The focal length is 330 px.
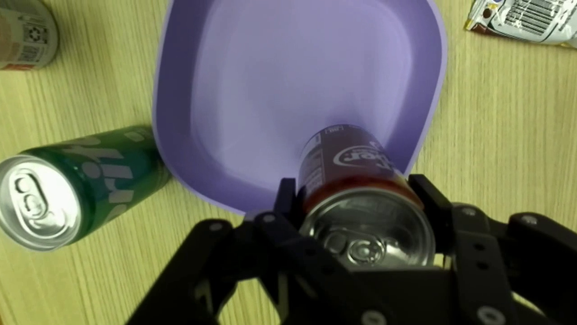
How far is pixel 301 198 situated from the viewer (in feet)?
0.475

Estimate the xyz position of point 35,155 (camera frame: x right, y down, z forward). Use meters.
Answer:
(-0.135, -0.004, 0.175)

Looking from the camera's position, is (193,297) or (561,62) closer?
(193,297)

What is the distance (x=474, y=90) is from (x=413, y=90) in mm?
44

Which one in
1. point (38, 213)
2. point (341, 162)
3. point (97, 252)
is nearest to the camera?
point (341, 162)

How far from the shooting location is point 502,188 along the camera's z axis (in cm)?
24.9

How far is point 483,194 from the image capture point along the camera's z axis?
25.1cm

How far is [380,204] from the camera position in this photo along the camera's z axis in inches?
5.14

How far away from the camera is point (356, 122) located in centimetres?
24.6

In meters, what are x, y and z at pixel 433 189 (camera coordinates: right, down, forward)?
(0.062, 0.012, 0.145)

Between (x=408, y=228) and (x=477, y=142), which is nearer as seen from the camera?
(x=408, y=228)

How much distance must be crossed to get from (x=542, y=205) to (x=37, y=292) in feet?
1.475

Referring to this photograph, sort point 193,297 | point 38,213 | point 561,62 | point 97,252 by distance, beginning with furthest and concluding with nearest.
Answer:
point 97,252, point 561,62, point 38,213, point 193,297

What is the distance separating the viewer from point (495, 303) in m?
0.073

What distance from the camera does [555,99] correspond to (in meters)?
0.229

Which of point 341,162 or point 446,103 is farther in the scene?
point 446,103

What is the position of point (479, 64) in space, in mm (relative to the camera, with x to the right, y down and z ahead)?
(131, -68, 229)

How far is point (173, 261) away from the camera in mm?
100

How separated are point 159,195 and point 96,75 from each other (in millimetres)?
108

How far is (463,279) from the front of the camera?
0.081 metres

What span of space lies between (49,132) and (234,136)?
0.160 meters

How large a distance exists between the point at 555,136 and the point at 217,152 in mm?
249

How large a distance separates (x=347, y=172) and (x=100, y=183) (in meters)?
0.143
